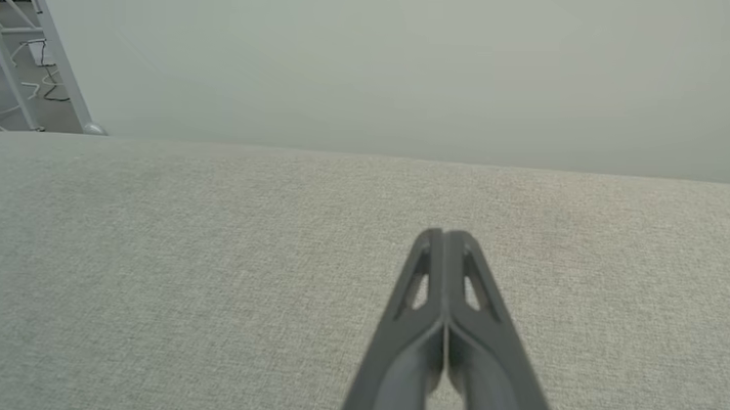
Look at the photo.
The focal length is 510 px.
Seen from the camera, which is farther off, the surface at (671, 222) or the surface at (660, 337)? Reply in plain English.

the surface at (671, 222)

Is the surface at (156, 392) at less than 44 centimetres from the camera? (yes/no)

yes

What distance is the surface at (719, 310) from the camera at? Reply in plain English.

It's 27.8 centimetres away.

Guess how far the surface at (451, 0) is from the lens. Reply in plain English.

Roughly 58.7 centimetres from the viewpoint.

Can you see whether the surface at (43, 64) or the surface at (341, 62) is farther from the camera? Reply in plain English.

I think the surface at (43, 64).

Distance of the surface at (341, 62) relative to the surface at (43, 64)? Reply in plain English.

~189.9 centimetres

